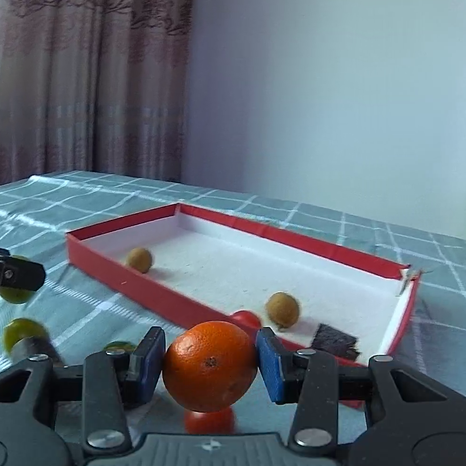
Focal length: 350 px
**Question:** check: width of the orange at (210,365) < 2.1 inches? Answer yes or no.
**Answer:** Yes

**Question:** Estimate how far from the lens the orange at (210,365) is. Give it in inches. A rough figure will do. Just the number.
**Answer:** 5

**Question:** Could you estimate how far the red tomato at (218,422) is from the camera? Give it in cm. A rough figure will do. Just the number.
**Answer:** 17

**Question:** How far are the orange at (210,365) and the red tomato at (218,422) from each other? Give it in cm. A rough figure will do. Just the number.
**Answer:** 7

